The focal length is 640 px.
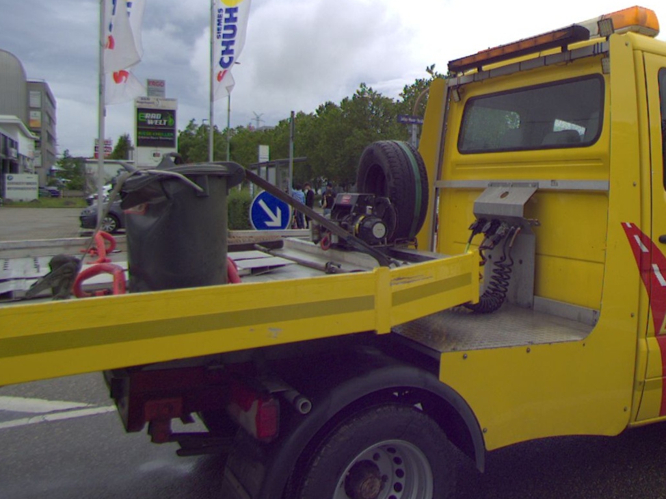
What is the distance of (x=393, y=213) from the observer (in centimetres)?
341

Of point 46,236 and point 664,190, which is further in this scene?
point 46,236

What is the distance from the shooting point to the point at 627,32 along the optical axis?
9.92 ft

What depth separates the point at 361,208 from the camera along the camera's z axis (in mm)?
3265

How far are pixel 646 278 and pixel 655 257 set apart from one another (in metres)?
0.12

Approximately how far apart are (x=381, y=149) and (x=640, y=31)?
1539 millimetres

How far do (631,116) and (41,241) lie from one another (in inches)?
126

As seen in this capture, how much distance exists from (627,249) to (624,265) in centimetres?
8

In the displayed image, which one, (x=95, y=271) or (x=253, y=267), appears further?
(x=253, y=267)

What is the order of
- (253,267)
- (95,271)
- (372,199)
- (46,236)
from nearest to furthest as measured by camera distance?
(95,271) < (253,267) < (372,199) < (46,236)

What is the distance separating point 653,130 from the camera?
300 cm

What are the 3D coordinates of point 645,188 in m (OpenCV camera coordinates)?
(1.55, -0.29, 2.97)

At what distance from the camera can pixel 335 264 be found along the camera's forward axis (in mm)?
3086

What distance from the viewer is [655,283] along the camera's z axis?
3006mm

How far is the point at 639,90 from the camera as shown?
2.99 metres

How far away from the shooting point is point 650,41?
3.06 metres

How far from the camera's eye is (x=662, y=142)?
2.98 meters

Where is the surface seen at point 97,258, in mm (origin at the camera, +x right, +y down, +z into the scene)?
(-908, 25, 2713)

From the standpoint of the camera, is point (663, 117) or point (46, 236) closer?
point (663, 117)

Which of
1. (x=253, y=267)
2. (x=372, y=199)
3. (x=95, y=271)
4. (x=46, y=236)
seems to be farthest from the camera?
(x=46, y=236)

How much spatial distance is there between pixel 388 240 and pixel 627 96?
143cm

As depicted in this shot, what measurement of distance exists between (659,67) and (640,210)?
73 centimetres

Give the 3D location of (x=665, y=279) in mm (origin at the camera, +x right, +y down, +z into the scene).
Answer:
(1686, 153, 3061)
